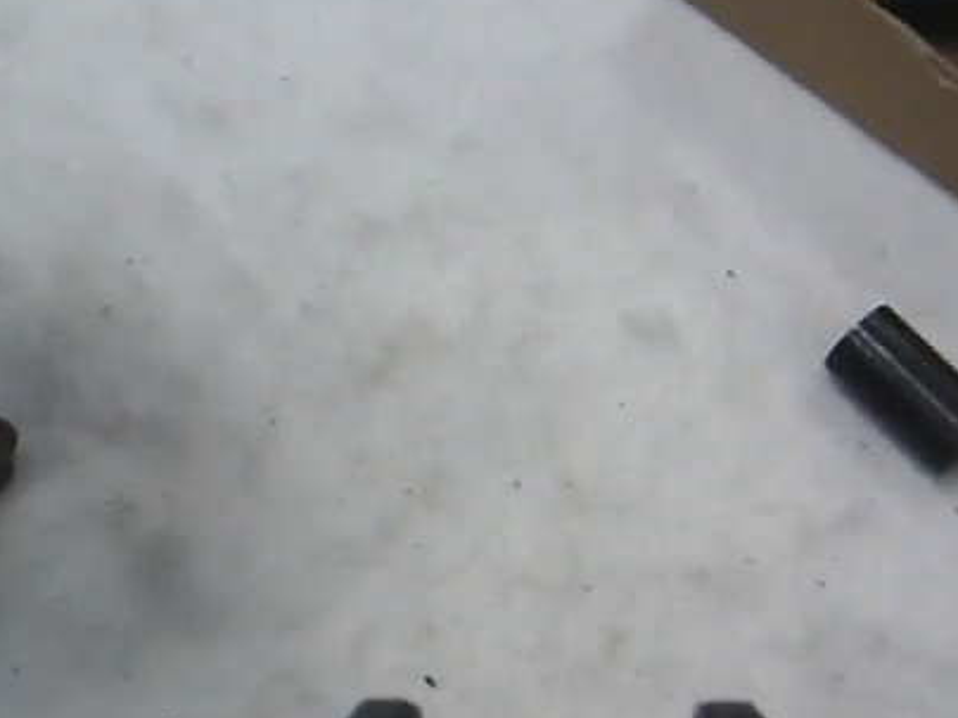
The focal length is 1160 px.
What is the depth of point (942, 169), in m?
0.256
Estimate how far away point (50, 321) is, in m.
0.251
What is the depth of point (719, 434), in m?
0.244
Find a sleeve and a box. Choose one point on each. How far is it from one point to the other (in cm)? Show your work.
Sleeve: pixel (916, 389), depth: about 23.1 cm
Box: pixel (940, 126), depth: about 24.4 cm
Gap in the image plane: about 5.7 cm
Depth gap = 24.4 - 23.1 = 1.3 cm
Straight-line distance = sqrt(gap in the image plane^2 + depth gap^2) = sqrt(5.7^2 + 1.3^2) = 5.8 cm
